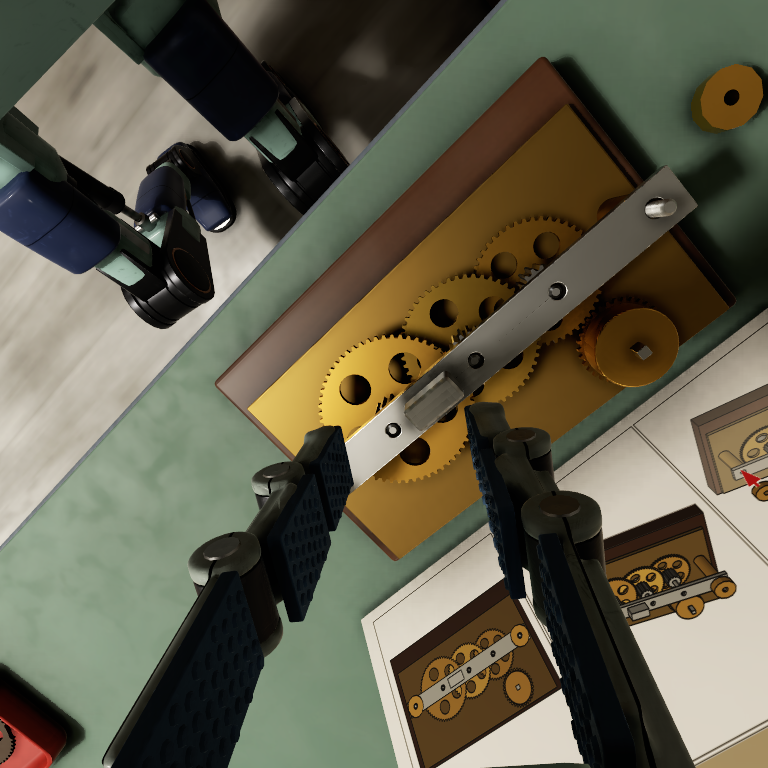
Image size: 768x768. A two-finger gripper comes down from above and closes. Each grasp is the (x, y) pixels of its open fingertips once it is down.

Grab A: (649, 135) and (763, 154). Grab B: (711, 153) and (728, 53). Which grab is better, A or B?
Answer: B

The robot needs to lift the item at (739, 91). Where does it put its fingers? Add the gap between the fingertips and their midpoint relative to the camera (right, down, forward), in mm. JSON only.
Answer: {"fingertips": [[702, 50], [730, 155]], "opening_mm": 49, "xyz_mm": [158, -133, 242]}

